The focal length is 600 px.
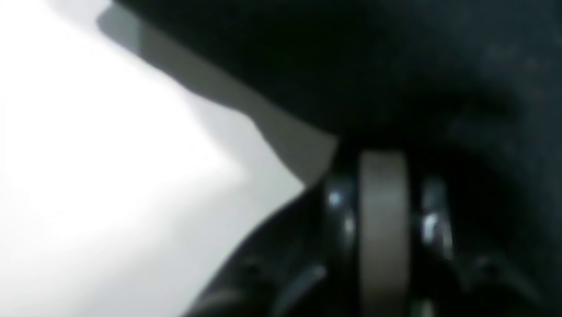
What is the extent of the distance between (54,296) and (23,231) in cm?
1.3

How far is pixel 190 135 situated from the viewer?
12.6cm

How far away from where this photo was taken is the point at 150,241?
0.400 feet

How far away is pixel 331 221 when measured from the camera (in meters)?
0.10

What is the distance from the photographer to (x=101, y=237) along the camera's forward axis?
12.0 centimetres

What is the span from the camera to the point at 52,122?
0.12 meters

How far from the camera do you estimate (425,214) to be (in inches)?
3.72

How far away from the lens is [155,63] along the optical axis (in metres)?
0.12

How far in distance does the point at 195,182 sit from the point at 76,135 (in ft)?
0.08

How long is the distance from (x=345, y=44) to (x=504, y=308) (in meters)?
0.06

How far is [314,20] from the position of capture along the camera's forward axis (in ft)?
0.35

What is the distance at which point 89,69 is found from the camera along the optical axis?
12.2cm

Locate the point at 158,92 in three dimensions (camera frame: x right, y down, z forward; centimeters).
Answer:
(-2.4, -1.3, 12.5)

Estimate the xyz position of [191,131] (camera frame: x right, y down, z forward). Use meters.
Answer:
(-0.018, -0.005, 0.126)

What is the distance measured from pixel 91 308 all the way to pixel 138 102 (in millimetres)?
40

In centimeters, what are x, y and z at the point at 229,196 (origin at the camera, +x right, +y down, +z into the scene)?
(-1.0, 0.8, 12.7)
